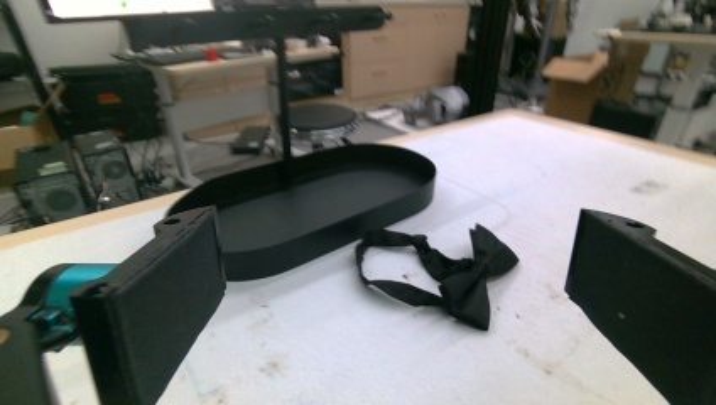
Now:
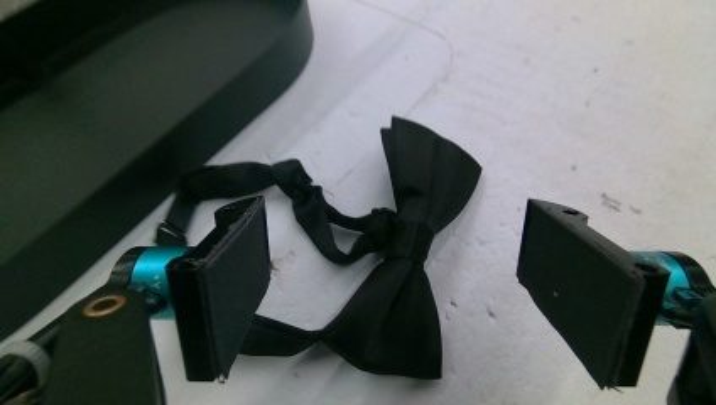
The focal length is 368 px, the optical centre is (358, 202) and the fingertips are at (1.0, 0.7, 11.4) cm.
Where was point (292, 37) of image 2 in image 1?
[426, 190]
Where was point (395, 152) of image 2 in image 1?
[476, 237]
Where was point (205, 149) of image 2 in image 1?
[375, 226]
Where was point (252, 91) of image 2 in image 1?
[403, 207]
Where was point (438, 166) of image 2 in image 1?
[496, 248]
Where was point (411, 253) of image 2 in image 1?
[480, 272]
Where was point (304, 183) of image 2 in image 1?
[427, 246]
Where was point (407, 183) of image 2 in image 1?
[481, 248]
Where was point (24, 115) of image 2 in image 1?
[278, 198]
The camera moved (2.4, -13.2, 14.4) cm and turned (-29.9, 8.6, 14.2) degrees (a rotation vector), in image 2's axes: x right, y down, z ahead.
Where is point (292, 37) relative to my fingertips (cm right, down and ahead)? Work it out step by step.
Match in image 1: (426, 190)
Lens distortion: small
With the camera's turn undone = (426, 190) rotated by (29.9, -8.6, -14.2) degrees = (344, -35)
Shift in y = -35 - 37 = -72 px
Pixels from centre = -35 - 202 = -237 px
Depth = (focal length × move down - pixels from centre × move ahead) / shift = (368 × (-13.2) - (-237) × 14.4) / (-72) = (-4857.6 - (-3412.8)) / (-72) = -1444.8 / (-72) = 20.1 cm
Right of the camera = (x - centre x) × depth / focal length = (292 - 358) × 20.1 / 368 = -3.6 cm
Down from the camera = (y - centre y) × depth / focal length = (37 - 202) × 20.1 / 368 = -9.0 cm
Offset = (right, down, depth) - fingertips = (-3.6, -9.0, 20.1) - (1.0, 0.7, 11.4) = (-4.6, -9.7, 8.7) cm
Between the fingers? no
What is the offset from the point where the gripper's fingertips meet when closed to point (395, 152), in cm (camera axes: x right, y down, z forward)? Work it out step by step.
Match in image 1: (476, 237)
Lens distortion: small
With the camera's turn undone = (476, 237) rotated by (29.9, -8.6, -14.2) degrees = (406, 12)
Shift in y = 12 - 152 = -140 px
Pixels from centre = 12 - 202 = -190 px
Depth = (focal length × move down - pixels from centre × move ahead) / shift = (368 × (-13.2) - (-190) × 14.4) / (-140) = (-4857.6 - (-2736)) / (-140) = -2121.6 / (-140) = 15.2 cm
Right of the camera = (x - centre x) × depth / focal length = (395 - 358) × 15.2 / 368 = 1.5 cm
Down from the camera = (y - centre y) × depth / focal length = (152 - 202) × 15.2 / 368 = -2.1 cm
Offset = (right, down, depth) - fingertips = (1.5, -2.1, 15.2) - (1.0, 0.7, 11.4) = (0.5, -2.8, 3.8) cm
Between the fingers? no
